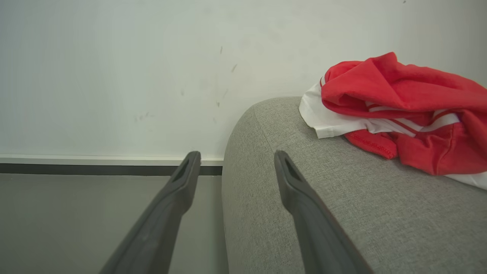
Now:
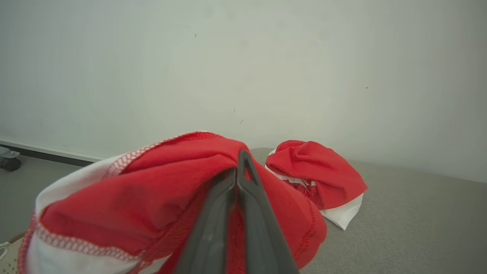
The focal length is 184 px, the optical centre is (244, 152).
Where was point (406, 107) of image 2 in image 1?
[444, 32]
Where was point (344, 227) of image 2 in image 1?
out of view
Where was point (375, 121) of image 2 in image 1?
[410, 53]
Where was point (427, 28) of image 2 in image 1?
out of view
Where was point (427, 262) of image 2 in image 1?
out of view
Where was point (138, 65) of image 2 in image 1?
out of view
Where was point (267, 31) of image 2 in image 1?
out of view
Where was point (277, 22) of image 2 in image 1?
out of view
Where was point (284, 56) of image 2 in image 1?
out of view
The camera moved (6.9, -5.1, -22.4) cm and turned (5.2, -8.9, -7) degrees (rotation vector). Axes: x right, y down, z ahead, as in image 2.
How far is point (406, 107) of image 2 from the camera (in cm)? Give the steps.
In image 1: (444, 32)
Lens distortion: too large to triangulate
Depth by eye: about 59.2 cm
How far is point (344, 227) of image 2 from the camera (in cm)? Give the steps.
In image 1: out of view, so can't triangulate
Depth by eye: about 31.5 cm
